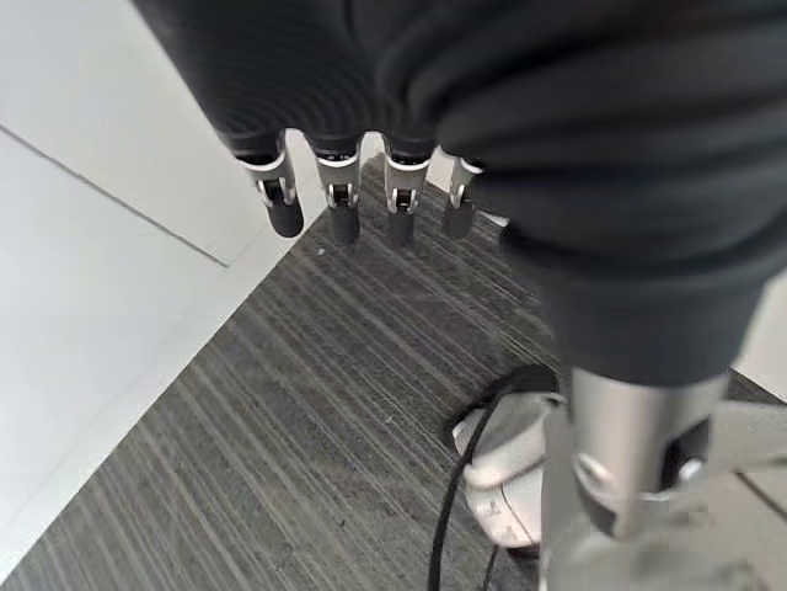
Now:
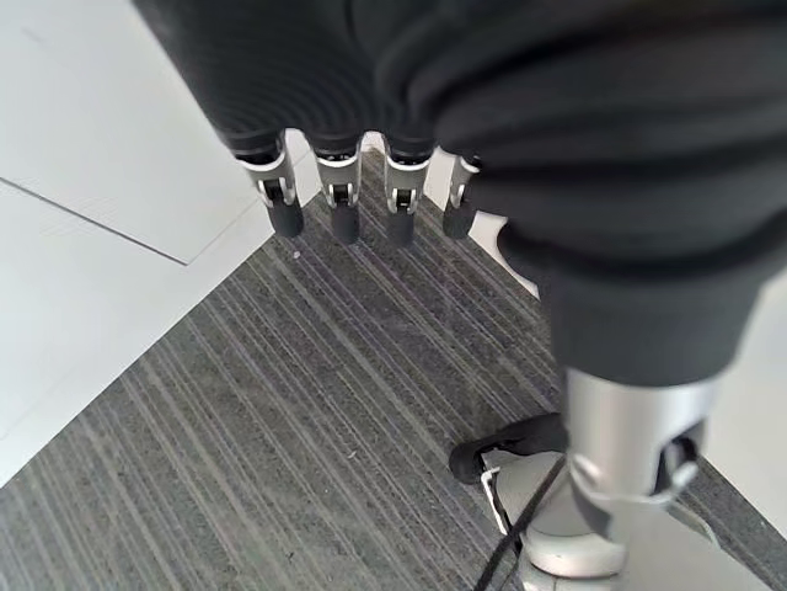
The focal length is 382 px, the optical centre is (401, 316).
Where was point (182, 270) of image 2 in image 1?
[223, 271]
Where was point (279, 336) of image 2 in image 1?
[312, 324]
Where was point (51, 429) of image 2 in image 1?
[112, 440]
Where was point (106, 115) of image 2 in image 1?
[161, 125]
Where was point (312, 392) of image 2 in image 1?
[347, 367]
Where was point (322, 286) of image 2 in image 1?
[346, 274]
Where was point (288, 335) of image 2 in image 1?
[319, 322]
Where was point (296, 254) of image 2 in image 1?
[321, 250]
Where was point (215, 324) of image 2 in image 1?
[254, 322]
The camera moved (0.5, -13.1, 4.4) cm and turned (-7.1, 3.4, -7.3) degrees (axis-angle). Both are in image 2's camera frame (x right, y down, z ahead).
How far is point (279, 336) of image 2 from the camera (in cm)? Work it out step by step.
In image 1: (312, 324)
Lens distortion: small
With the camera's turn undone = (312, 324) rotated by (7.1, -3.4, 7.3) degrees = (290, 263)
Parallax in y = 263 - 336 = -73 px
Pixels from centre = 263 - 316 = -53 px
Depth = (focal length * move down - pixels from centre * move ahead) / parallax = (382 * (-13.1) - (-53) * 4.4) / (-73) = (-5004.2 - (-233.2)) / (-73) = -4771 / (-73) = 65.4 cm
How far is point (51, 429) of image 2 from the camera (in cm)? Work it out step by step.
In image 1: (112, 440)
Lens distortion: small
With the camera's turn undone = (112, 440) rotated by (7.1, -3.4, 7.3) degrees = (72, 355)
Parallax in y = 355 - 429 = -74 px
Pixels from centre = 355 - 316 = 39 px
Depth = (focal length * move down - pixels from centre * move ahead) / parallax = (382 * (-13.1) - 39 * 4.4) / (-74) = (-5004.2 - 171.6) / (-74) = -5175.8 / (-74) = 69.9 cm
